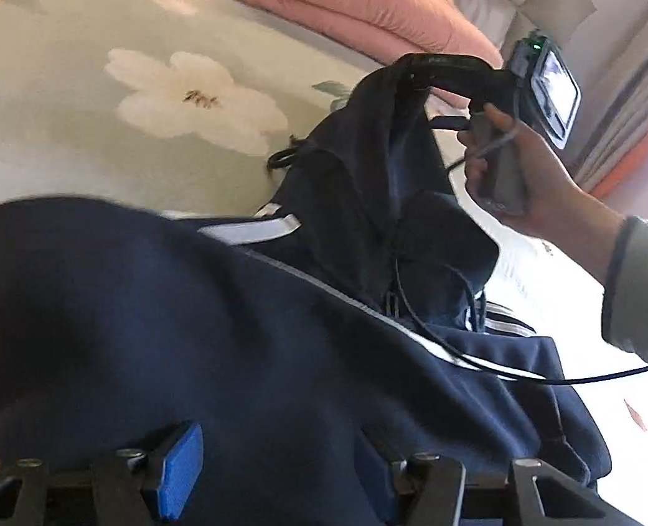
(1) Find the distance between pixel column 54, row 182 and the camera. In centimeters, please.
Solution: 25.3
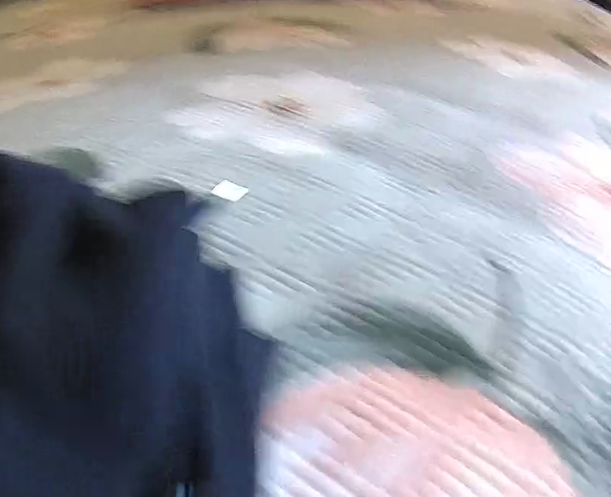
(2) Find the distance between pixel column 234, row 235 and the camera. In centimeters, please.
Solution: 35.0
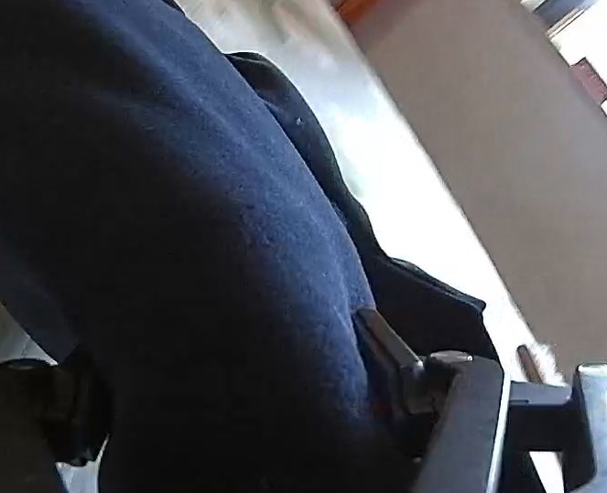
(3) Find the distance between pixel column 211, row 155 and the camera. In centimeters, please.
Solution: 10.7
